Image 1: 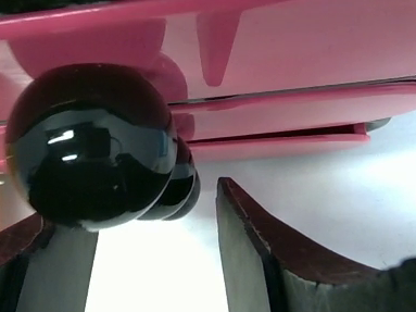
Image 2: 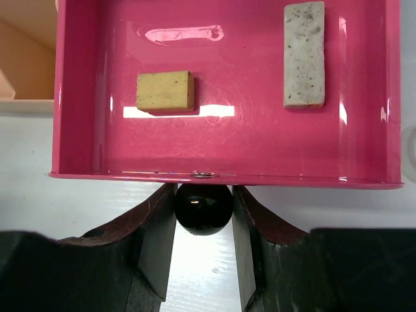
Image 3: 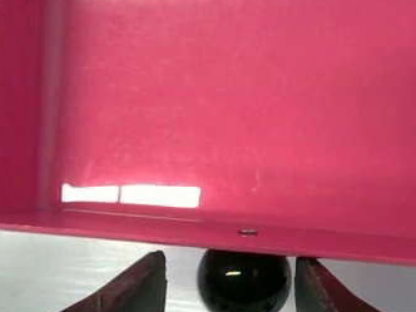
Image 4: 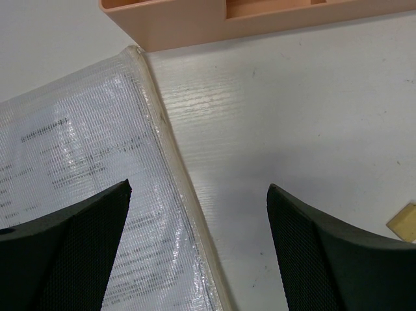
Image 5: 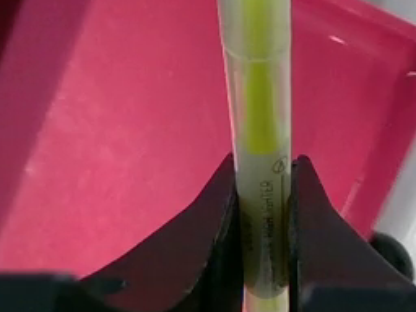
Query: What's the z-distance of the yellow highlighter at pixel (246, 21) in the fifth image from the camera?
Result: The camera is separated from the yellow highlighter at pixel (246, 21) in the fifth image by 0.083 m.
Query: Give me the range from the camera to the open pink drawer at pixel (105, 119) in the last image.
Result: In camera coordinates, the open pink drawer at pixel (105, 119) in the last image has a depth of 0.240 m.
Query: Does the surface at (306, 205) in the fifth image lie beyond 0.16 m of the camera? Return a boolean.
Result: False
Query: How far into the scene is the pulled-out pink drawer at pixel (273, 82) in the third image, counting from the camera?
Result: In camera coordinates, the pulled-out pink drawer at pixel (273, 82) in the third image has a depth of 0.171 m.
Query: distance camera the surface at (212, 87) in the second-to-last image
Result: Measured from the camera, the surface at (212, 87) in the second-to-last image is 0.250 m away.
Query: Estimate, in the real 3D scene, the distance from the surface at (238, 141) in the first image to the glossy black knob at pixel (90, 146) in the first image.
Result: The segment joining the surface at (238, 141) in the first image and the glossy black knob at pixel (90, 146) in the first image has a length of 0.108 m.
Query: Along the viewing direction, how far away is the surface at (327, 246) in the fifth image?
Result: The surface at (327, 246) in the fifth image appears at a camera distance of 0.091 m.
